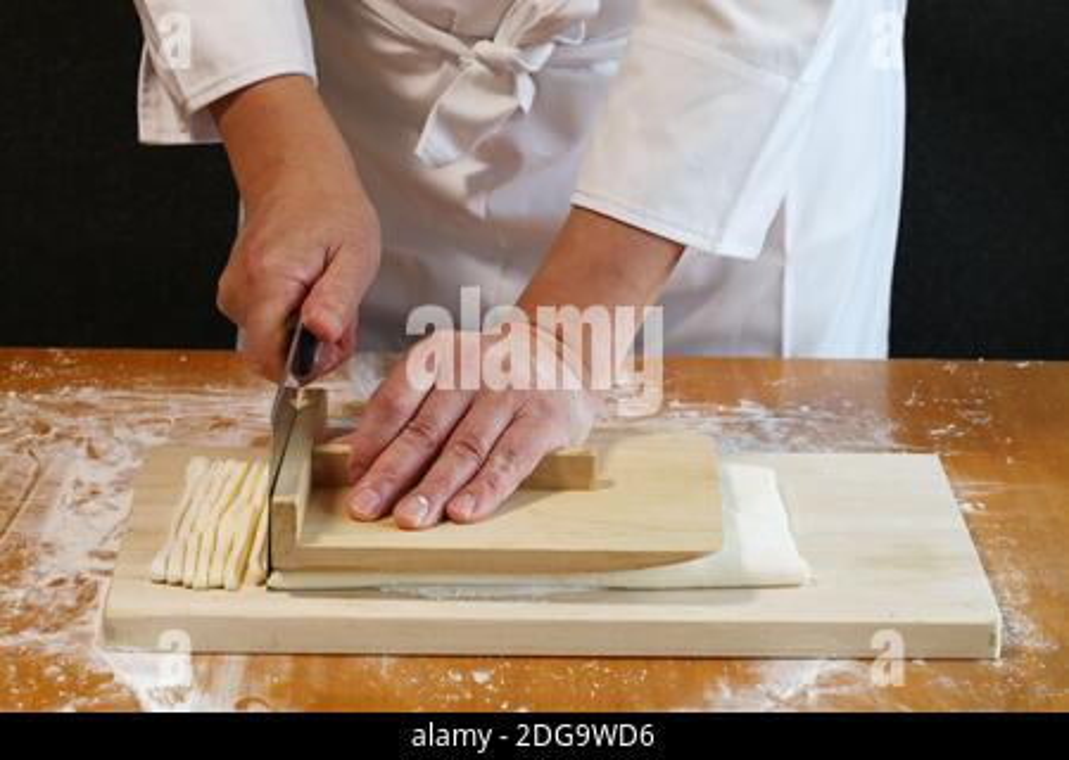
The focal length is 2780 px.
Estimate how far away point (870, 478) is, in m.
1.794
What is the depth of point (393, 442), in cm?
172.2
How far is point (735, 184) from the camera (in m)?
1.822
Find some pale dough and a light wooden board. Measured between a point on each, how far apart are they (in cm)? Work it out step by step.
Pale dough: at (728, 566), depth ≈ 165.8 cm
Light wooden board: at (846, 604), depth ≈ 163.7 cm
Difference in the image plane ≈ 7.2 cm
Depth difference = 165.8 - 163.7 = 2.1 cm
Straight-line distance = √(difference in the image plane² + depth difference²) = √(7.2² + 2.1²) = 7.5 cm
